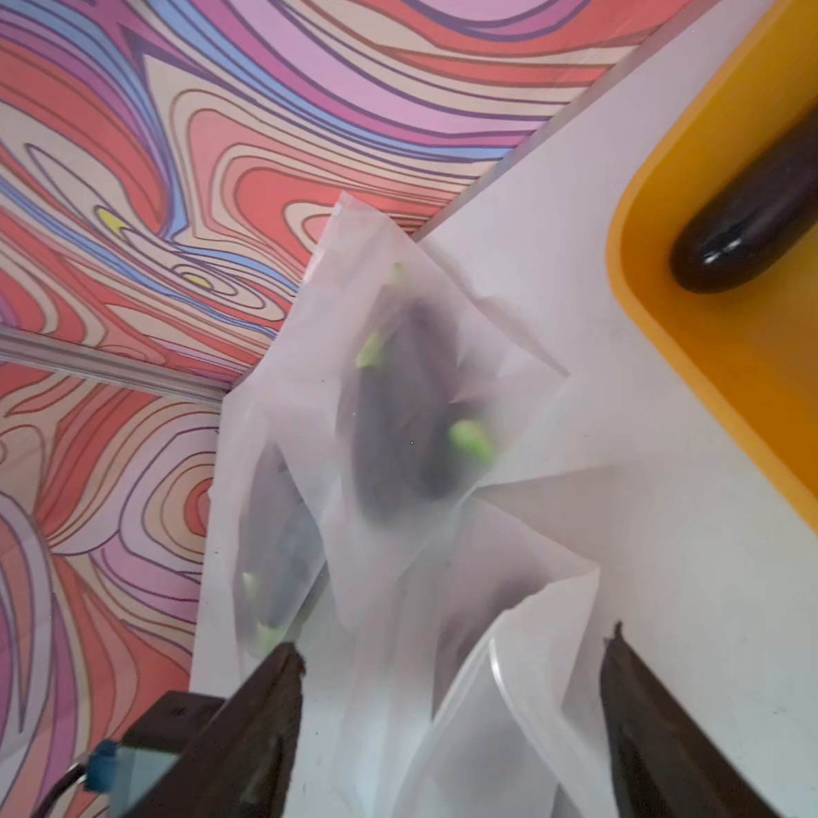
**Suppose a half-photo thumbnail must exclude the dark purple eggplant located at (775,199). Which half, left or right, should it show?**
Left.

**To get rid of the dark purple eggplant with a single half-width crop, which side should I cut away, right or left?**
Right.

